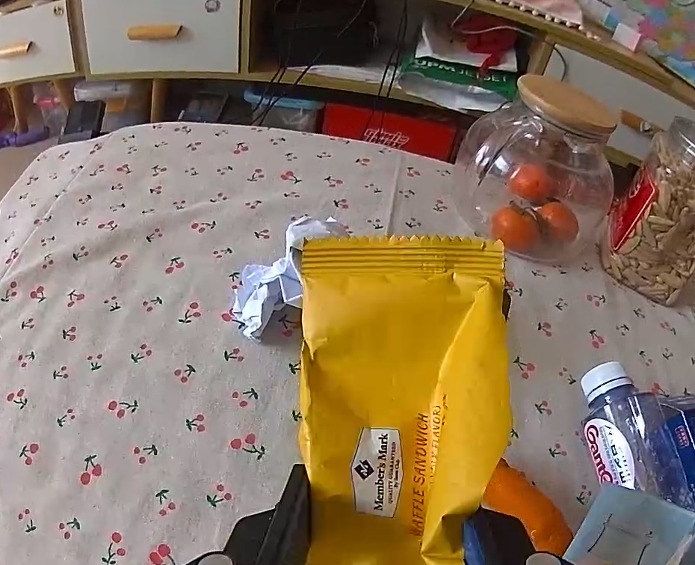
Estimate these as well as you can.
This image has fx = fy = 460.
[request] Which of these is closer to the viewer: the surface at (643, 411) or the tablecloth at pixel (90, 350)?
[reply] The surface at (643, 411)
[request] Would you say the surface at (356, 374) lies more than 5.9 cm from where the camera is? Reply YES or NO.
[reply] YES
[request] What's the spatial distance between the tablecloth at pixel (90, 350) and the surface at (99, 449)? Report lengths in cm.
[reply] 6.9 cm
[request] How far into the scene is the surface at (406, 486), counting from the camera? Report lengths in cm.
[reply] 9.4 cm
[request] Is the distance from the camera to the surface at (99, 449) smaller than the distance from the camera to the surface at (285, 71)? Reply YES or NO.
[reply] YES
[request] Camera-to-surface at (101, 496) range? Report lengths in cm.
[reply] 20.1 cm
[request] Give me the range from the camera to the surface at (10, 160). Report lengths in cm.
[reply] 98.3 cm
